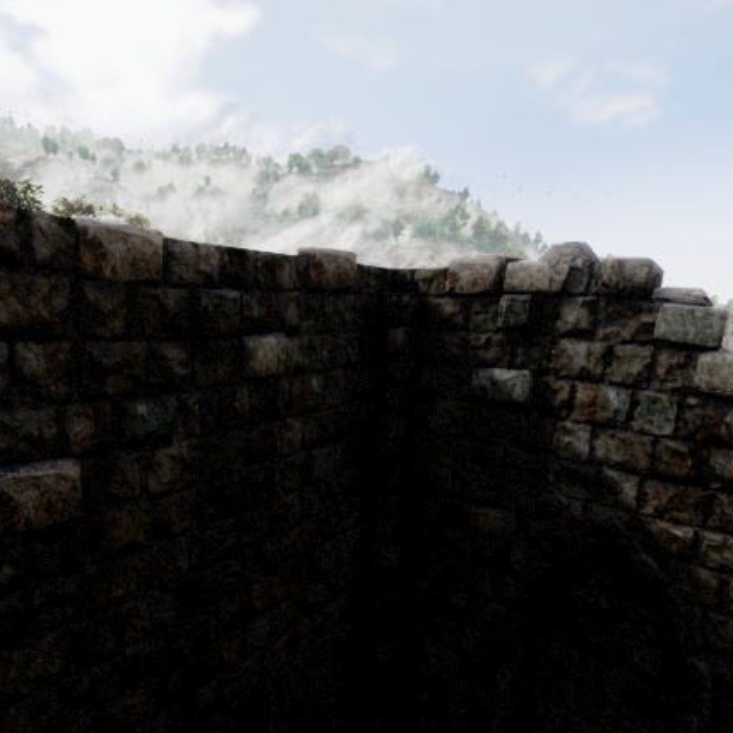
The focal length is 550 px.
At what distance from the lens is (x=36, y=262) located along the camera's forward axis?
3.27 m

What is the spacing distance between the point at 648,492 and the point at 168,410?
4841mm

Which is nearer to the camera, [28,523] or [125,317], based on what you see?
[28,523]

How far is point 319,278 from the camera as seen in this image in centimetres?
565

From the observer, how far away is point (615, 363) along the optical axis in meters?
5.98

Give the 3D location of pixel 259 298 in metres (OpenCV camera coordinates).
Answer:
(-0.98, -0.60, 4.99)

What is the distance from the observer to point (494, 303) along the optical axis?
664 centimetres

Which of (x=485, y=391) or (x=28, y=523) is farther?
(x=485, y=391)

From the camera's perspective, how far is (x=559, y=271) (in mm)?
6218

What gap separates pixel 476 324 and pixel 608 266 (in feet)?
4.87

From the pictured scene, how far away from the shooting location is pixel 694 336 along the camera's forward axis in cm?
557

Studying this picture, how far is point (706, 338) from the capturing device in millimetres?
5525

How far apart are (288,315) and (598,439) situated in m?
3.54

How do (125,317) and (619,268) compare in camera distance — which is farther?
(619,268)

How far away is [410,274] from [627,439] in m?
3.15

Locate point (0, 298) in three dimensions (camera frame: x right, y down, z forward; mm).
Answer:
(-2148, -397, 3108)

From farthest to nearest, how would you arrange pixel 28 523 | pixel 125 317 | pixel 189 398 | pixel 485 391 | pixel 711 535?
1. pixel 485 391
2. pixel 711 535
3. pixel 189 398
4. pixel 125 317
5. pixel 28 523

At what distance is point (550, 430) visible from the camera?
631cm

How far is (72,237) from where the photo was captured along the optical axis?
3447 millimetres

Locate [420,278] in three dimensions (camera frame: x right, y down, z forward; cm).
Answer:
(65, -107, 710)

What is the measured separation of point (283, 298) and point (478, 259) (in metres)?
2.58

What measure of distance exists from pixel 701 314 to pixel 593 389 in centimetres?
116

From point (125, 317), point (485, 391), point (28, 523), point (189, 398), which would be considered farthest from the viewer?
point (485, 391)
